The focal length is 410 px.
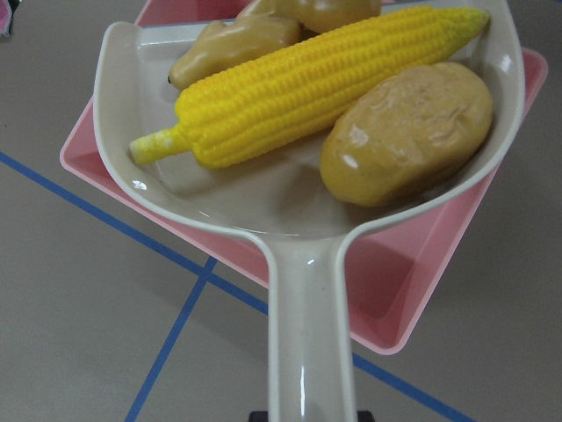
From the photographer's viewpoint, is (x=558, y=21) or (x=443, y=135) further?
(x=558, y=21)

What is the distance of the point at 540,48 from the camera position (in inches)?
15.11

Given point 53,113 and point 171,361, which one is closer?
point 171,361

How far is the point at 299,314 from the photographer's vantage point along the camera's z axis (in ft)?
0.47

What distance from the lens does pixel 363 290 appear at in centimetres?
38.1

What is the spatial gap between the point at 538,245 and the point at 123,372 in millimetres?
418

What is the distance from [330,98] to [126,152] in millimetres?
103

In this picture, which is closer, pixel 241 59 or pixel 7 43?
pixel 241 59

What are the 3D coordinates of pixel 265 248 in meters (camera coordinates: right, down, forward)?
(-0.006, 0.013, 0.149)

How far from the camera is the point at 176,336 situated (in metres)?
0.41

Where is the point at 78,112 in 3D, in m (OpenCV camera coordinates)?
(-0.239, -0.119, 0.481)

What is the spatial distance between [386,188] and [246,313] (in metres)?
0.27

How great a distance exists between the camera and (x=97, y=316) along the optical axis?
17.17 inches

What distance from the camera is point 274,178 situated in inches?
8.19

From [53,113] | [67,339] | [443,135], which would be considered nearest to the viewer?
[443,135]

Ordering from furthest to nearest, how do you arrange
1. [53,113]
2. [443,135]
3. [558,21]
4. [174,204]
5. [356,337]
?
[53,113]
[558,21]
[356,337]
[174,204]
[443,135]

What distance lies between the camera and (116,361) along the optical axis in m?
0.42

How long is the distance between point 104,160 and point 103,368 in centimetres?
32.2

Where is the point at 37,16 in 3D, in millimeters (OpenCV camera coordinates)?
(-312, -251, 518)

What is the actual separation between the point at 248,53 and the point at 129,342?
1.105 ft

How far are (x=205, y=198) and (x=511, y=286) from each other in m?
0.29

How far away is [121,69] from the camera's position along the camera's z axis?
22.6cm

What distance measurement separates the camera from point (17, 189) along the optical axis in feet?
1.58
